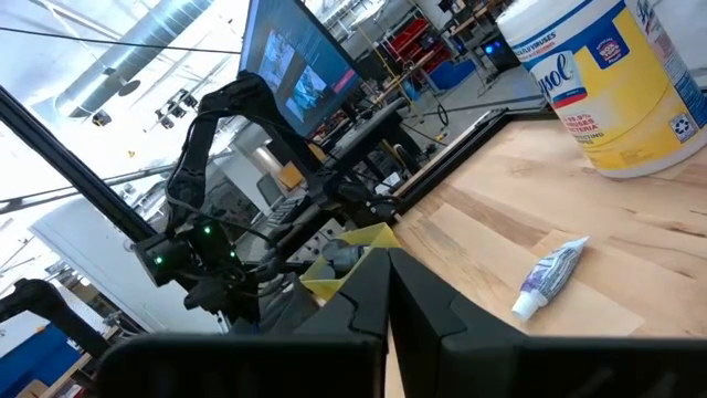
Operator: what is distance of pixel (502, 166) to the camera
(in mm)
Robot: approx. 616 millimeters
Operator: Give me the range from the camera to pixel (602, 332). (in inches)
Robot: approx. 10.5 inches
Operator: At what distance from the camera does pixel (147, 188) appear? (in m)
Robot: approx. 4.309 meters
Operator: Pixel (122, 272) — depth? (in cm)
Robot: approx. 359.3 centimeters
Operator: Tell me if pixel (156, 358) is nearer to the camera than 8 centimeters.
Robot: yes
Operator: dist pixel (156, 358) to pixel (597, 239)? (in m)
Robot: approx. 0.396 meters
